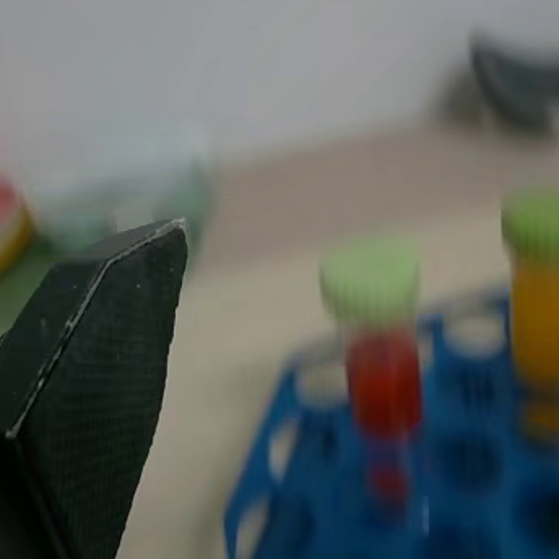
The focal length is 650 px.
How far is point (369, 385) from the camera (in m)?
0.228
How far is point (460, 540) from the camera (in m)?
0.205
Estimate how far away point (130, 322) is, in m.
0.077
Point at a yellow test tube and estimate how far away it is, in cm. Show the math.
Location: (548, 225)
Edges: (550, 192), (550, 434)
Apparent span = 434 - 192 = 242 px
Real span ≈ 8.9 cm
Depth = focal length × real span / apparent span = 650 × 8.9 / 242 = 23.9 cm
